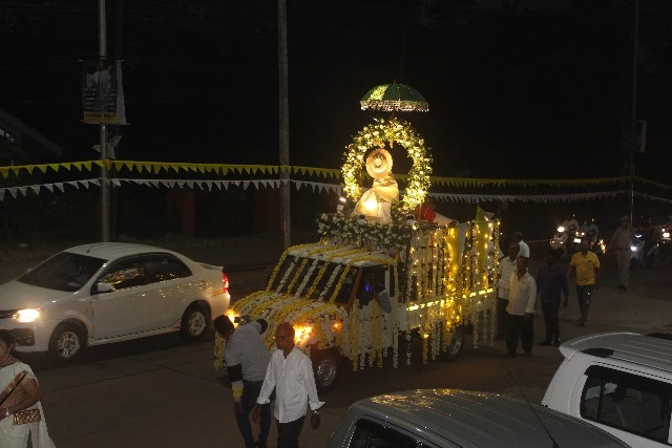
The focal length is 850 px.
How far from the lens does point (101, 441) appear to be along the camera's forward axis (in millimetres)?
8977

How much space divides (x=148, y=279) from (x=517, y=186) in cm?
3555

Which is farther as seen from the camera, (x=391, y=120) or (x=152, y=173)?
(x=152, y=173)

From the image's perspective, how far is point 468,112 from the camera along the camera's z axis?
40219 mm

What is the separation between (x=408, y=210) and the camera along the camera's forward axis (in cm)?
1407

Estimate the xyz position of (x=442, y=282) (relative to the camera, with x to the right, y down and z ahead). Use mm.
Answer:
(1557, 859, 12453)

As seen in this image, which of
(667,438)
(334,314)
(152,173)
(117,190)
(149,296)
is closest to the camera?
(667,438)

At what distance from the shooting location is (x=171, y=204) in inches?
1249

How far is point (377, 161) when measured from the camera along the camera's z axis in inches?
555

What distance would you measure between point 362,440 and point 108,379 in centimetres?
713

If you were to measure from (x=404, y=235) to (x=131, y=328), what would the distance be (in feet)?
14.5

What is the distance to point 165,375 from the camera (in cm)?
1180

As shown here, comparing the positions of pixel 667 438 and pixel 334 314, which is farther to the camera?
pixel 334 314

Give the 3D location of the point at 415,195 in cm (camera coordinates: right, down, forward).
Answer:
(132, -47, 1417)

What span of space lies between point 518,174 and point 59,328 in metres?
36.3

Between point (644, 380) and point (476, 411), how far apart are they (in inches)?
60.0

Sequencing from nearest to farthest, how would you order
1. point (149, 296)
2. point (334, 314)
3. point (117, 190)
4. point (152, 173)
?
point (334, 314)
point (149, 296)
point (117, 190)
point (152, 173)

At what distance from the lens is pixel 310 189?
37094 mm

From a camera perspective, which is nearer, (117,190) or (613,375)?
(613,375)

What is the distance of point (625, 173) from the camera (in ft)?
100

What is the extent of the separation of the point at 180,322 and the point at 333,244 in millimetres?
3004

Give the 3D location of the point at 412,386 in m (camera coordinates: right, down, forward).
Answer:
(1.02, 2.18, 11.41)

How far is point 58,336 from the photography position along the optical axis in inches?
470
